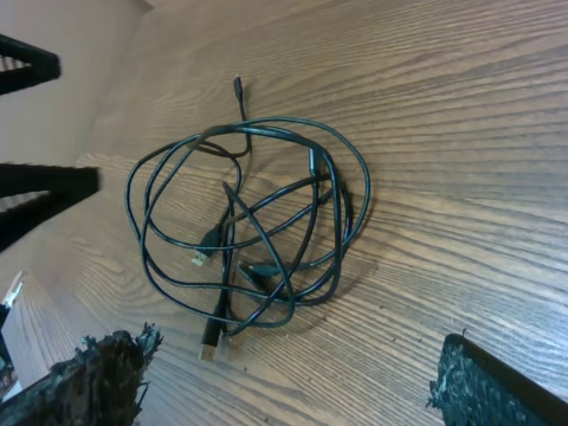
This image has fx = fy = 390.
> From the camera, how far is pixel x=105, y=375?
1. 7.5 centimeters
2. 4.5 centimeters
1
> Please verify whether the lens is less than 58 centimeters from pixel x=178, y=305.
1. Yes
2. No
1
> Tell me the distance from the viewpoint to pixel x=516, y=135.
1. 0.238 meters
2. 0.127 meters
1
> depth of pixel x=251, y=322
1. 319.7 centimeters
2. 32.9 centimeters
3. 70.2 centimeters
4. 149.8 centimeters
2
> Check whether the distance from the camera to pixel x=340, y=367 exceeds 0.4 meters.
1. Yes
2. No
2
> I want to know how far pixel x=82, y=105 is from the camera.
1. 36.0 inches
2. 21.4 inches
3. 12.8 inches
1
